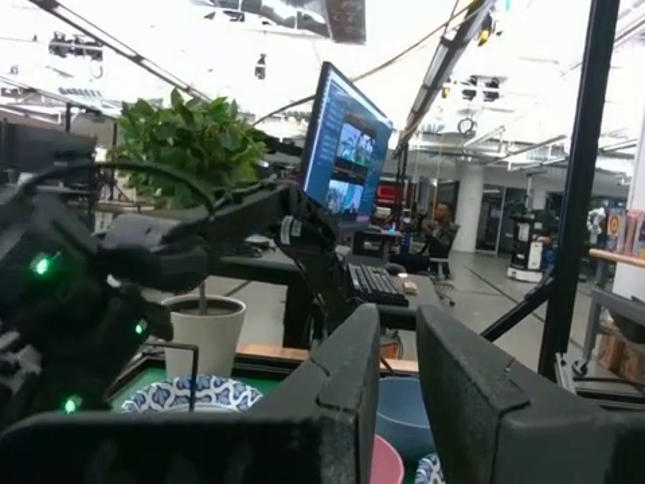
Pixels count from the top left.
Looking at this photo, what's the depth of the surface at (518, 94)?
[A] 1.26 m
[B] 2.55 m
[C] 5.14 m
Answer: C
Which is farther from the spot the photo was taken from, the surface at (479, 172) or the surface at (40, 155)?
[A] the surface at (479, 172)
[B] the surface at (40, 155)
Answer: A
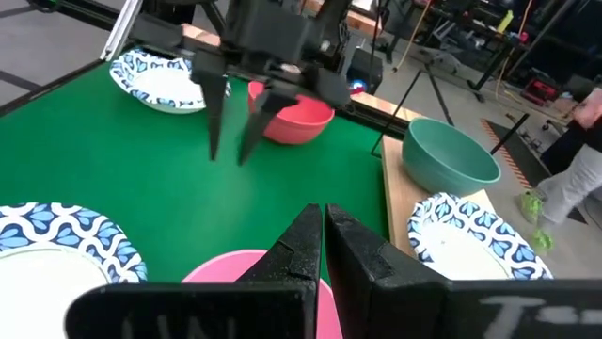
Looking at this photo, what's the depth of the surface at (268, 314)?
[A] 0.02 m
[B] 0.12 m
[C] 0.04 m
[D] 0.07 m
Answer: C
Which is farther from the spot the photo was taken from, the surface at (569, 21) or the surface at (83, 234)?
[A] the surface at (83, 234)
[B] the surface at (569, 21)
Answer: B
